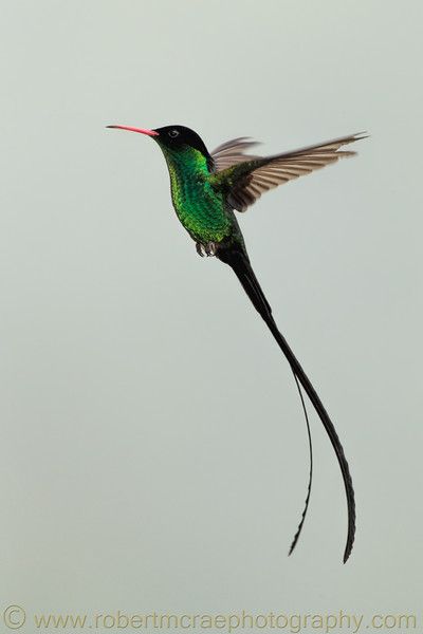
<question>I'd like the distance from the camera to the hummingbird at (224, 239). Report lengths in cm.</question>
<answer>roughly 57.7 centimetres</answer>
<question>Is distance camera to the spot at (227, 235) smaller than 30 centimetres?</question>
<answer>no</answer>
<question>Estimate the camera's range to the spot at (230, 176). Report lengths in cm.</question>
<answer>roughly 57.9 centimetres</answer>
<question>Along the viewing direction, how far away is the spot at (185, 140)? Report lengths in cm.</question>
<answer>roughly 56.4 centimetres</answer>
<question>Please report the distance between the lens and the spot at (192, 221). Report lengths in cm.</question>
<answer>roughly 57.2 centimetres</answer>
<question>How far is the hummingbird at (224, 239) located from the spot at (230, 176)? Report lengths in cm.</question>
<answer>roughly 2.6 centimetres</answer>
